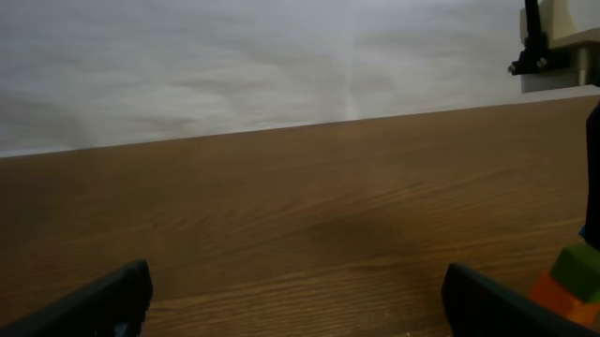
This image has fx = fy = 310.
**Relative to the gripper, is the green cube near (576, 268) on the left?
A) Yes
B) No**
B

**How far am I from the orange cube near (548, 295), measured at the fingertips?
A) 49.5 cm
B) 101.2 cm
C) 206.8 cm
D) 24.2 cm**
D

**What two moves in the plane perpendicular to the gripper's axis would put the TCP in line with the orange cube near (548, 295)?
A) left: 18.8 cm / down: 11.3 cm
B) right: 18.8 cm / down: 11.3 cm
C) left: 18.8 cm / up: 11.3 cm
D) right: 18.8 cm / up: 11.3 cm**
B

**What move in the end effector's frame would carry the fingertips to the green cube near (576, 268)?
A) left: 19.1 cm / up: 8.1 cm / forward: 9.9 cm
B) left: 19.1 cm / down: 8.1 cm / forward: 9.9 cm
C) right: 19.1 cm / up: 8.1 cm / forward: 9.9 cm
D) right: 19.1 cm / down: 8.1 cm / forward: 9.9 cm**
D

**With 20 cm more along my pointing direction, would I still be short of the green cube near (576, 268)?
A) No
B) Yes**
A

